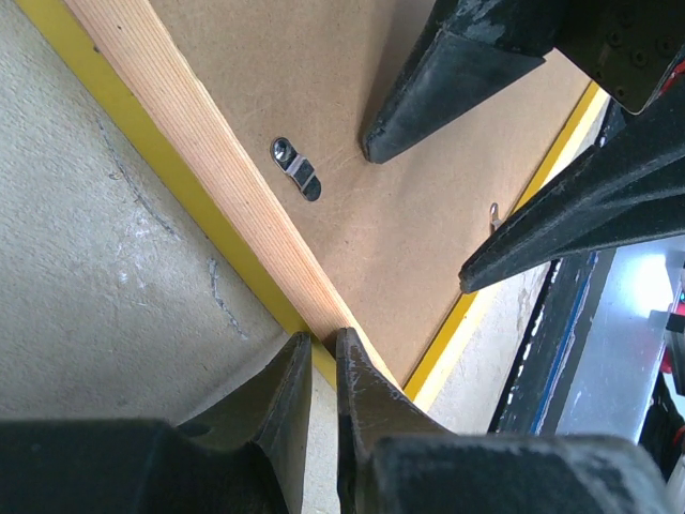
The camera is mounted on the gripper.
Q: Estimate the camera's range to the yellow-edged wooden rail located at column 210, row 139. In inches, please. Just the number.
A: 4.2
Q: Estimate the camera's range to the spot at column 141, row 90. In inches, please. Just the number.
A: 3.8
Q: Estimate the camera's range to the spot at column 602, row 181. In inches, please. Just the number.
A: 3.9
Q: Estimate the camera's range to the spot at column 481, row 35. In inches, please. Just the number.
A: 5.3
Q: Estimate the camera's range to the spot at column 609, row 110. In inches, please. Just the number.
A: 14.5
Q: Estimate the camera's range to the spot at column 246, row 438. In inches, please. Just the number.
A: 2.7
